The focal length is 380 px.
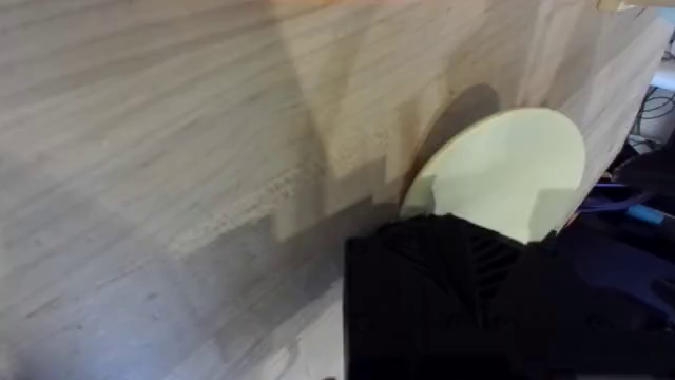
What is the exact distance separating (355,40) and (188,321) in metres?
0.107

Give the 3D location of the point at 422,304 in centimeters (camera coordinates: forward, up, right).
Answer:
(13.3, -3.8, 3.1)

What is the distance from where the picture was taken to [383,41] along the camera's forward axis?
0.137 metres

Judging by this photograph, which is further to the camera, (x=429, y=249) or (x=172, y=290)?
(x=429, y=249)

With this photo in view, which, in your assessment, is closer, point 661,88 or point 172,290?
point 172,290

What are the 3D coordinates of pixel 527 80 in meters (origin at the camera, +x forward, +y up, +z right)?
(0.255, 0.075, 0.128)

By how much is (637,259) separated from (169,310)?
2159 millimetres

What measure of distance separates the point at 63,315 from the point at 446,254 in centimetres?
13.5

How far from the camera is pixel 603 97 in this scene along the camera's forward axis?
45.3cm

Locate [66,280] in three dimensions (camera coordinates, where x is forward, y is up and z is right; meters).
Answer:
(0.091, -0.020, -0.063)

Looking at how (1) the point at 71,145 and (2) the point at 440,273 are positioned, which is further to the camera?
(2) the point at 440,273

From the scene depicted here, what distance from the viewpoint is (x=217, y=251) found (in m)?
0.121

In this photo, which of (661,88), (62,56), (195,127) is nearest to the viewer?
(62,56)

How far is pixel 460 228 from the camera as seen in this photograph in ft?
0.576

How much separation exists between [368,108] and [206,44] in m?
0.070

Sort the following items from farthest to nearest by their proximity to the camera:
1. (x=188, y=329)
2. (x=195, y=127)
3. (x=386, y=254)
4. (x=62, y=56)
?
(x=386, y=254) > (x=188, y=329) > (x=195, y=127) > (x=62, y=56)

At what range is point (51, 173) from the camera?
3.14 inches

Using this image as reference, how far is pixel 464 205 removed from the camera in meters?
0.199

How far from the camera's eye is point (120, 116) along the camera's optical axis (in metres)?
0.085

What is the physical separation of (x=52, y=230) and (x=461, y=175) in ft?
0.539

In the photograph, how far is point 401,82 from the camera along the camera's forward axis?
0.155 meters

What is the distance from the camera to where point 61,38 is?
0.237 ft

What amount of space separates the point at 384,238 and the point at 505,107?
0.451ft
